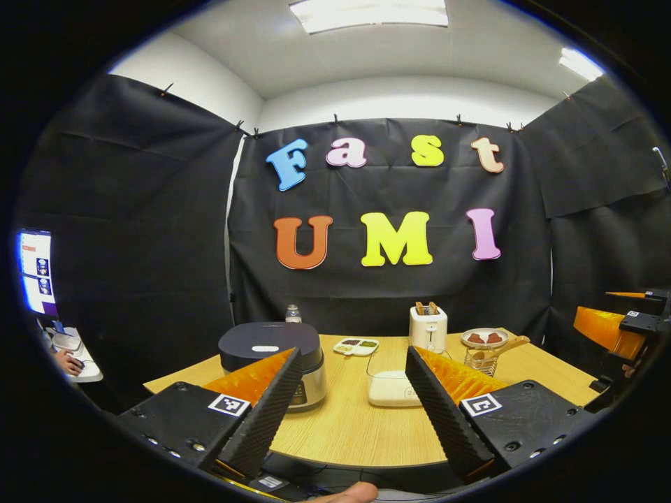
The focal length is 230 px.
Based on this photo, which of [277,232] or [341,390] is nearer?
[341,390]

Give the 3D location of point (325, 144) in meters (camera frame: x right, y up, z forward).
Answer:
(-0.075, 0.696, 1.147)

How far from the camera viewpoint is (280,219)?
1.117 metres

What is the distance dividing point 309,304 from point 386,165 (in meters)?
0.876

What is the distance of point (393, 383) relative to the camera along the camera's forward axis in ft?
1.276

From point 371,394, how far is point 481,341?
47.6 cm

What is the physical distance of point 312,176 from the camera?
44.49 inches

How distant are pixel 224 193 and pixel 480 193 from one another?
137.0 cm

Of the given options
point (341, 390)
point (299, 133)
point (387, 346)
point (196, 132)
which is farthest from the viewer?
point (299, 133)

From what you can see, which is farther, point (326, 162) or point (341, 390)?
point (326, 162)

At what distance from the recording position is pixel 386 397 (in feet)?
1.148

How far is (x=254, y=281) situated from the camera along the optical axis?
1.101m

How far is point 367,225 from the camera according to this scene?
1026mm

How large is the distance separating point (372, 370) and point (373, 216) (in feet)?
2.460

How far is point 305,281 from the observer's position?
3.437ft

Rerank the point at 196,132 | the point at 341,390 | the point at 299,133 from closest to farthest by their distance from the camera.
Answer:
1. the point at 341,390
2. the point at 196,132
3. the point at 299,133

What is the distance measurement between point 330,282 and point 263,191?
27.09 inches

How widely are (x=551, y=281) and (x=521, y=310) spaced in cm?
21.4

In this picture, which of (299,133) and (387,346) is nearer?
(387,346)

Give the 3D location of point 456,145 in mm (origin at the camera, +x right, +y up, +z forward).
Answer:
(639, 671, 966)

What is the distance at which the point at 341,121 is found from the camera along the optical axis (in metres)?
1.147

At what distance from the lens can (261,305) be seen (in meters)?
1.096

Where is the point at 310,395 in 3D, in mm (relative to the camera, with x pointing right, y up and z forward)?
(-56, -298, 331)
